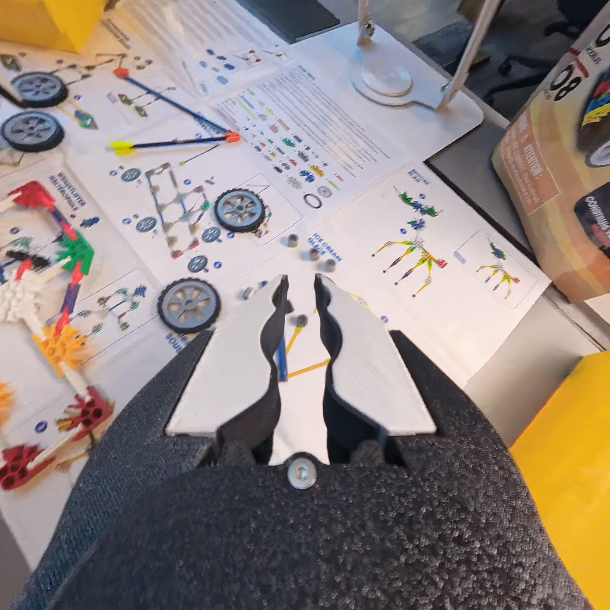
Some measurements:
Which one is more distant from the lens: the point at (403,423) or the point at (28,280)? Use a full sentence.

Comparing the point at (403,423) with the point at (28,280), the object at greater depth is the point at (28,280).

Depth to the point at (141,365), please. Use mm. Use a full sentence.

The point at (141,365) is at a depth of 186 millimetres.

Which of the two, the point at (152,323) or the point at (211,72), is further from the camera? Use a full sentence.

Depth comparison of the point at (152,323) and the point at (211,72): the farther is the point at (211,72).

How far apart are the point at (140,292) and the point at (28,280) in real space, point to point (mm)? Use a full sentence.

The distance separating the point at (140,292) and the point at (28,280) is roughly 71 millimetres.

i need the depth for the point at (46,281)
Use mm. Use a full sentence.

The point at (46,281) has a depth from the camera of 196 millimetres.

